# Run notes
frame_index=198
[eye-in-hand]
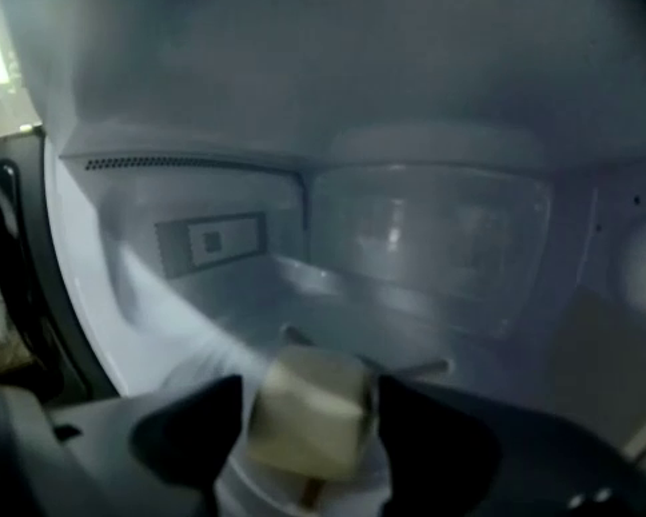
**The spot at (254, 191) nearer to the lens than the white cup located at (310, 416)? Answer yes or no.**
No

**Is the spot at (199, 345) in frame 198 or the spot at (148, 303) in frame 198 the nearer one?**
The spot at (148, 303) in frame 198

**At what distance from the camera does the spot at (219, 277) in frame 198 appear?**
0.198 m

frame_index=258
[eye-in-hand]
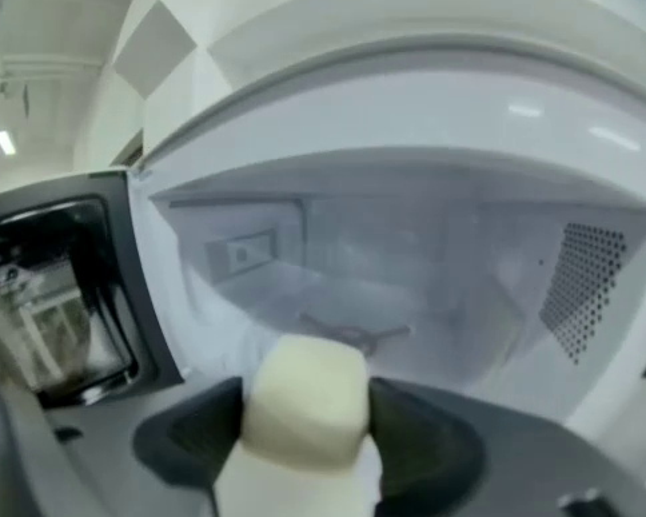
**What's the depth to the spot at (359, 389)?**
0.080 m

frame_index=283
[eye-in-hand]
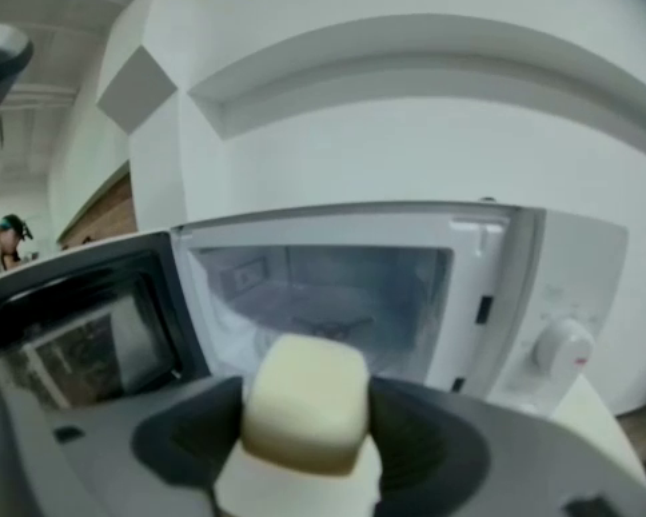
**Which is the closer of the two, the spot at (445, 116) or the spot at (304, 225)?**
The spot at (304, 225)

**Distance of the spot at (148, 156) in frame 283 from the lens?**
0.565 m

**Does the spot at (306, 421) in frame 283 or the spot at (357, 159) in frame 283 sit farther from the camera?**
The spot at (357, 159) in frame 283

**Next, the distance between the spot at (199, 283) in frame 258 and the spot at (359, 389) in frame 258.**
0.203 m

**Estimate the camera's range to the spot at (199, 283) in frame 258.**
0.203 m

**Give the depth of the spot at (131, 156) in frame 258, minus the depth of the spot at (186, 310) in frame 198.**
0.841 m

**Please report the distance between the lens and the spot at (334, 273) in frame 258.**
0.359 m

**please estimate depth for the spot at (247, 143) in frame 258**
0.076 m

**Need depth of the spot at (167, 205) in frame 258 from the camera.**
0.153 m

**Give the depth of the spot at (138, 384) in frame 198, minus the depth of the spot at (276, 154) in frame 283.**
-0.521 m

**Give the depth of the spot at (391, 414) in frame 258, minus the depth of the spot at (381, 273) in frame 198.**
-0.191 m

